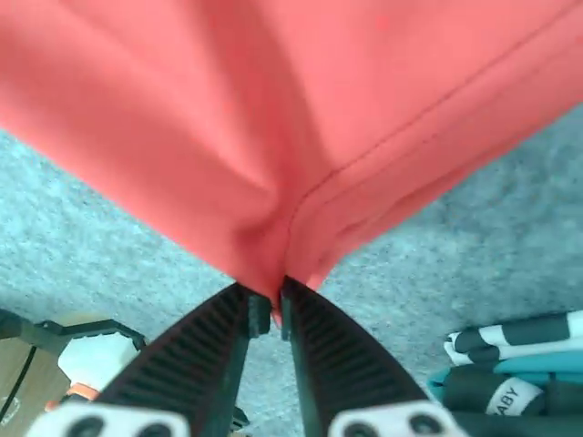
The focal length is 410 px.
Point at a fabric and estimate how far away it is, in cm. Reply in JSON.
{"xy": [556, 332], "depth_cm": 14.1}
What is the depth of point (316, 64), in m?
0.099
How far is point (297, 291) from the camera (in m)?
0.122
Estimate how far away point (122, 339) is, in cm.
23.5
